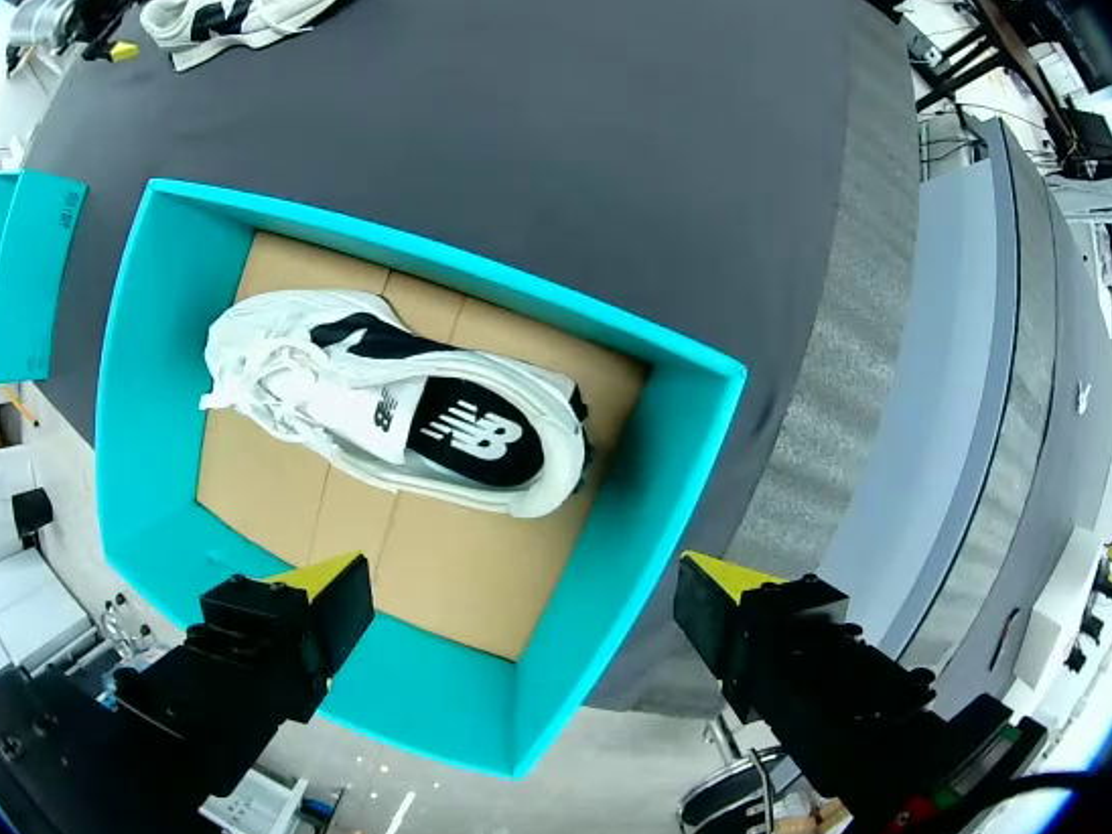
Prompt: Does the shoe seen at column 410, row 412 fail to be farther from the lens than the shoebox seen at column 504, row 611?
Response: Yes

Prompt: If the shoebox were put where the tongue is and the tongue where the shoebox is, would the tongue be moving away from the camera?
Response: Yes

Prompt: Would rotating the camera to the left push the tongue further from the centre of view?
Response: No

